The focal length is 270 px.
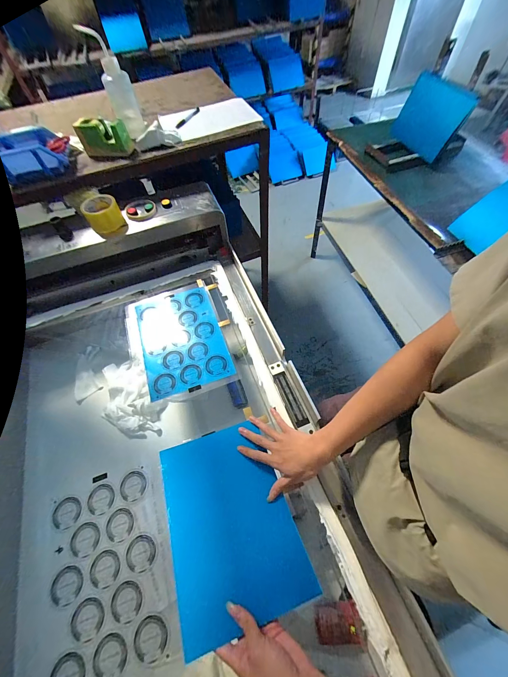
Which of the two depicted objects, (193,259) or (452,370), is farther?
(193,259)

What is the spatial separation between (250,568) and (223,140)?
39.95 inches

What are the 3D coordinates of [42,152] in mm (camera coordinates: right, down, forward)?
(-523, -460, 666)

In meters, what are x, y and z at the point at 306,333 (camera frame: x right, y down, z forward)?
(0.329, -0.030, 1.697)

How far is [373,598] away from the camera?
1.427 ft

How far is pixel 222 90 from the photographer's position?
0.93m

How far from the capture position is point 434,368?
14.19 inches

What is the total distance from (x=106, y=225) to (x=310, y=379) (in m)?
1.20

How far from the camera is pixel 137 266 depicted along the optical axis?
85.9 centimetres

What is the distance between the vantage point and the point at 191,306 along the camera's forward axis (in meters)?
0.76

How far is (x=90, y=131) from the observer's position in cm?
71.0

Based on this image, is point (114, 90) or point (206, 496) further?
point (114, 90)

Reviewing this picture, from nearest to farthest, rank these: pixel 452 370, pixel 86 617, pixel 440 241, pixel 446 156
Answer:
pixel 452 370 → pixel 86 617 → pixel 440 241 → pixel 446 156

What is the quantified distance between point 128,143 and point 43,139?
0.21m

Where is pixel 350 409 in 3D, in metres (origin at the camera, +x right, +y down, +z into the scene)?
(0.154, 0.114, 0.431)

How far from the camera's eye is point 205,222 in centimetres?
79.5

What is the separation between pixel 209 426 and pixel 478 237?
1080 millimetres

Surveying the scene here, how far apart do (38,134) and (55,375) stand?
667 mm

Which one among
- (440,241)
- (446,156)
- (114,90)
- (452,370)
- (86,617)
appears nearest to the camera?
(452,370)

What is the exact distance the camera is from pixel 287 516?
1.622 feet

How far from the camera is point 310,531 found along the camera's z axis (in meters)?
0.61

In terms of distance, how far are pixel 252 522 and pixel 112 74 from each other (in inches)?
42.05
